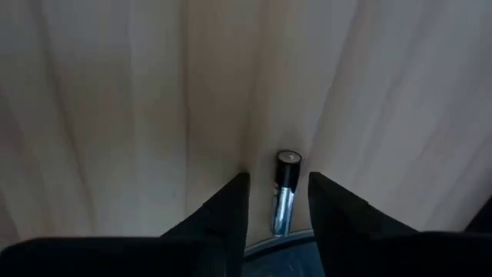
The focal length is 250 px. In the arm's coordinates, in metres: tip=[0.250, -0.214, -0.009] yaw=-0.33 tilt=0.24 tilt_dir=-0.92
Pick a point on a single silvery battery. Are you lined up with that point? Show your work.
Single silvery battery: at (284, 191)
Going straight down, the gripper lands at: (272, 182)
Gap right in the image ≈ 0.004 m
Gap up in the image ≈ -0.003 m
Image right, in the arm's axes = (cos(yaw), sin(yaw)) = (cos(-0.33), sin(-0.33)) = (0.946, -0.324)
Image up, in the arm's axes = (-sin(yaw), cos(yaw)) = (0.324, 0.946)
Move = gap right × image right + gap up × image up = 0.004 × (0.946, -0.324) + (-0.003) × (0.324, 0.946) = (0.003, -0.004) m
Goal = tip + move = (0.250, -0.214) + (0.003, -0.004) = (0.253, -0.218) m
Length of the move = √(0.003² + (-0.004)²) = 0.005 m
Lined up (within 0.02 m)? 0.005 < 0.02, so yes
